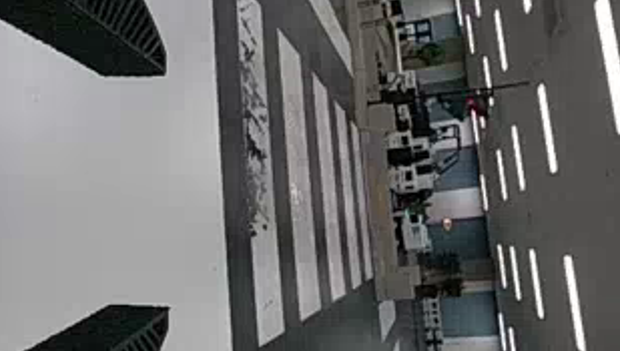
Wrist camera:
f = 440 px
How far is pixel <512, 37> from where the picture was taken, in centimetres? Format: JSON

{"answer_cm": 764.5}

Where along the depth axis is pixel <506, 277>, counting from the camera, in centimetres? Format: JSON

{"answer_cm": 1132.3}

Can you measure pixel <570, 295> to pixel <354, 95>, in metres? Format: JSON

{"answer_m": 4.161}

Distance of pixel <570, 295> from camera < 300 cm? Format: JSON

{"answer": false}

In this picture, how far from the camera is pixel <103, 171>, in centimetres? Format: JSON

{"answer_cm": 43.3}

